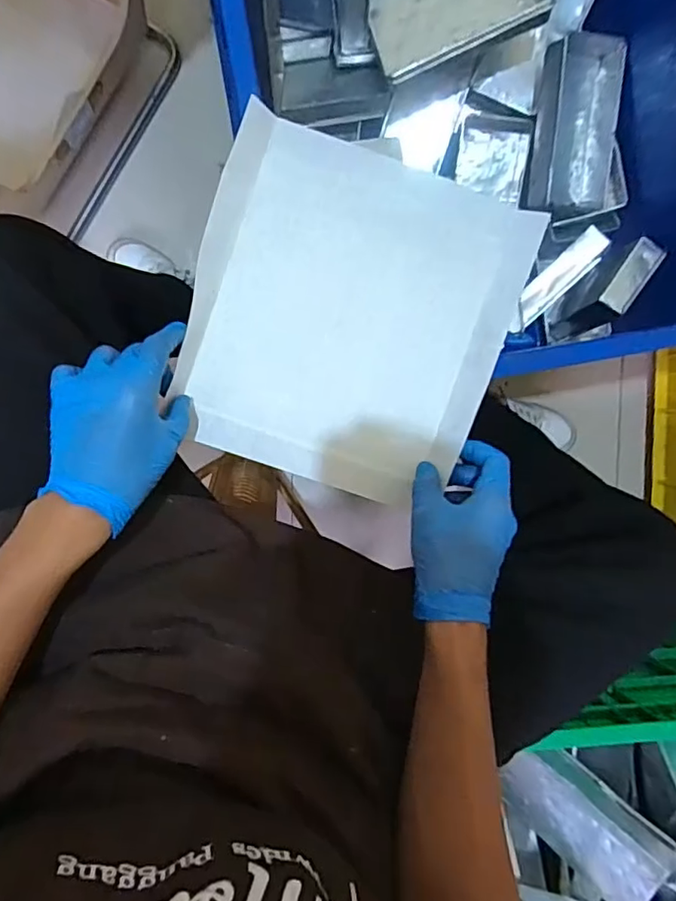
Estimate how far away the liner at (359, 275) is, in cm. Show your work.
Edges: (398, 162), (282, 471)
Physical span ≈ 28.6 cm
Span in pixels = √((398 - 282)² + (471 - 162)²) = 330 px
Focal length ≈ 560 px
Depth = focal length · physical span / span in pixels = 560 · 28.6 / 330 = 48.5 cm
